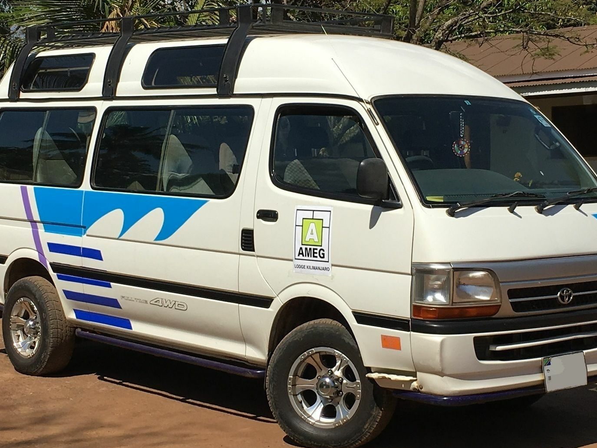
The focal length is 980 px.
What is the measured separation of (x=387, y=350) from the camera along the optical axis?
550cm

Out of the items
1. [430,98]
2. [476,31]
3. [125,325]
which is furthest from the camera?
[476,31]

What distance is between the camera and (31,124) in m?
8.13

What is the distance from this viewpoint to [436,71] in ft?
21.0

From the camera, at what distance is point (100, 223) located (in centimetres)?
722

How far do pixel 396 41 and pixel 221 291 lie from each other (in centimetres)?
219

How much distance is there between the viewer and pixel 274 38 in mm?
6545

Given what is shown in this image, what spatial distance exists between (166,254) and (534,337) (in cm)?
257

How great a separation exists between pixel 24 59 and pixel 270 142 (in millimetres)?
3124

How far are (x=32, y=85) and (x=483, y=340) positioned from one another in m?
4.68

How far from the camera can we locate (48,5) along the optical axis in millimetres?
13664

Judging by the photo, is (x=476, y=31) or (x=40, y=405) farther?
(x=476, y=31)

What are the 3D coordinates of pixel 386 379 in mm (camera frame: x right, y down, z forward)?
(489, 869, 5493)

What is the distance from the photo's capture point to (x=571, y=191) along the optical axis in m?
6.11

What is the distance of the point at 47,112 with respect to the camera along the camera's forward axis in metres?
7.99

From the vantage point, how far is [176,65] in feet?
23.0

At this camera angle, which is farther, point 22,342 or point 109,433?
point 22,342

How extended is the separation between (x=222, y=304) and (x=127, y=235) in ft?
3.39

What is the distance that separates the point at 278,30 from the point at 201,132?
0.98 m

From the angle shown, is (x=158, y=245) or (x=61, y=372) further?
(x=61, y=372)

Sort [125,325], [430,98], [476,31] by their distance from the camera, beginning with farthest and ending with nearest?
[476,31] > [125,325] > [430,98]

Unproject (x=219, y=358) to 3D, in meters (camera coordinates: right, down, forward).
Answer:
(-0.53, 0.91, 6.67)

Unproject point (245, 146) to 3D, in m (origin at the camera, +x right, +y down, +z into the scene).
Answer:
(-0.34, -0.50, 6.37)
